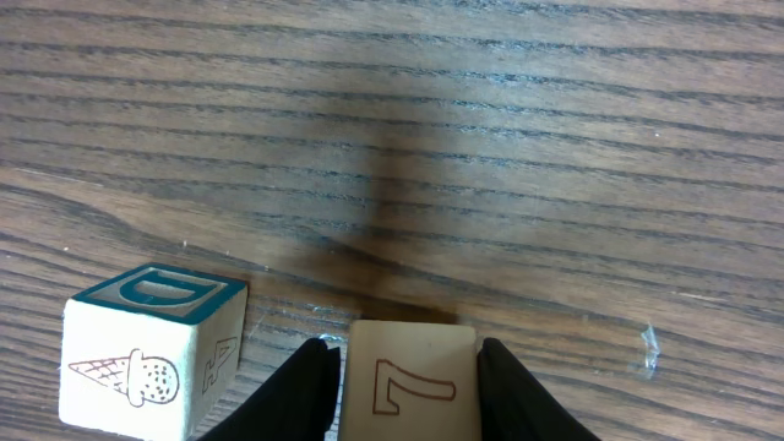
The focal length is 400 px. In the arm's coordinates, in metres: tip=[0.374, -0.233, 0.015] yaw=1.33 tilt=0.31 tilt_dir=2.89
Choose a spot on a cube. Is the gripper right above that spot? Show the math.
Cube: pixel (412, 381)
Going straight down, the gripper lands at: (389, 361)
Gap right in the picture ≈ 0.005 m
Gap up in the picture ≈ 0.002 m
Picture right, in the arm's axes = (cos(yaw), sin(yaw)) = (cos(1.33), sin(1.33)) = (0.238, 0.971)
Picture up, in the arm's axes = (-sin(yaw), cos(yaw)) = (-0.971, 0.238)
Move = gap right × picture right + gap up × picture up = 0.005 × (0.238, 0.971) + 0.002 × (-0.971, 0.238) = (-0.001, 0.005) m
New position = tip + move = (0.374, -0.233) + (-0.001, 0.005) = (0.373, -0.228) m
Distance to move = √((-0.001)² + 0.005²) = 0.005 m
Lined up (within 0.02 m)? 0.005 < 0.02, so yes
